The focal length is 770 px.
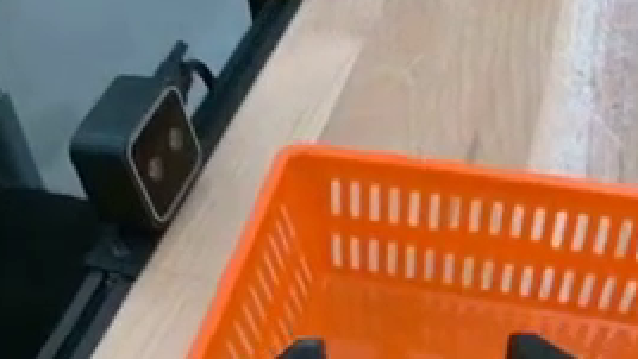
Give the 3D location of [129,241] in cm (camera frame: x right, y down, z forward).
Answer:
(-7.7, 2.6, 31.2)

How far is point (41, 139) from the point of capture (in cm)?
166.3

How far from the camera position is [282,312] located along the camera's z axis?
0.259 metres

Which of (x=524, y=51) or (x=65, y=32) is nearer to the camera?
(x=524, y=51)

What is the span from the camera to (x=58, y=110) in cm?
172.6

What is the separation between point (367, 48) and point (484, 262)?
0.165 m

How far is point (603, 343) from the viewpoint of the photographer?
0.266 meters

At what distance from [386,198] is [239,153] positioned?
105mm

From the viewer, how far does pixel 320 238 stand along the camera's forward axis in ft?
0.927

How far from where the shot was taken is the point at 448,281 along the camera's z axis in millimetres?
280

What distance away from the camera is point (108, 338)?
0.284 meters

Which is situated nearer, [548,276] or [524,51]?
[548,276]

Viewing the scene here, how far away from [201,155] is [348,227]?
10.0 centimetres

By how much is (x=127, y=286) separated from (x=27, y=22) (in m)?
1.865

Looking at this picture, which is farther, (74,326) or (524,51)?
(524,51)

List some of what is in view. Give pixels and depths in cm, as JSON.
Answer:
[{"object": "orange tray", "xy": [474, 326], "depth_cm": 27.5}]

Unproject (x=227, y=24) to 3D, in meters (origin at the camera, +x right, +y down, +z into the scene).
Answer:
(-0.222, -0.373, 1.908)

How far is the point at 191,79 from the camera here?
13.91 inches
